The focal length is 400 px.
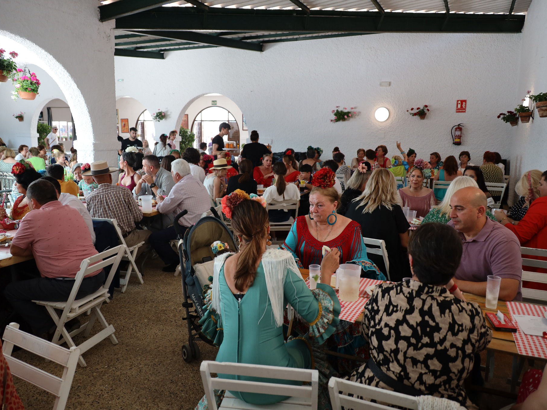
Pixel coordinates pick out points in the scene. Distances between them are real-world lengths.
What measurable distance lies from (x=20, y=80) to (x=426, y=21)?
7718 mm

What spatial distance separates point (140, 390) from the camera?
259 cm

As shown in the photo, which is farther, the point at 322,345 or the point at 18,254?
the point at 18,254

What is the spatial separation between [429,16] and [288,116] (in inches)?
159

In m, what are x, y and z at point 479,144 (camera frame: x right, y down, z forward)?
(4.57, -1.35, 9.12)

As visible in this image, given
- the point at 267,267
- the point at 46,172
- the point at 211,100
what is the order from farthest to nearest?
1. the point at 211,100
2. the point at 46,172
3. the point at 267,267

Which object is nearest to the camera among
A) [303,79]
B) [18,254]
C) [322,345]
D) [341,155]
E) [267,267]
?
[267,267]

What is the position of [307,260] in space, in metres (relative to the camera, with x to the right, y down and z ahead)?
(0.23, 0.38, 2.76)

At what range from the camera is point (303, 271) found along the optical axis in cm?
254

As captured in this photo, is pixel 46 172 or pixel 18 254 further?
pixel 46 172

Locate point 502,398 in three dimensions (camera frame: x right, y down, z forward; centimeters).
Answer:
(141, 119, 253)

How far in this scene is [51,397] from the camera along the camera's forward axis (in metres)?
2.48

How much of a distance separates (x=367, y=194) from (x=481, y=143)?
6.93 meters

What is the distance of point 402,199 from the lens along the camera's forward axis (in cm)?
458

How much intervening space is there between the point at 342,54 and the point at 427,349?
31.4ft

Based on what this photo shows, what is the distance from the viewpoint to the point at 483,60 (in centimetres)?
879

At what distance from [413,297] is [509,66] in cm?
900

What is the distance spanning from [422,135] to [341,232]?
7.68m

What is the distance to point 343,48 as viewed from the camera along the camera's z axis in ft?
32.6

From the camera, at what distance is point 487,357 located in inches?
105

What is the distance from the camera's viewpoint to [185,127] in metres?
20.0

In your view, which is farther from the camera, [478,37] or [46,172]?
[478,37]

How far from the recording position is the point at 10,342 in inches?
71.0
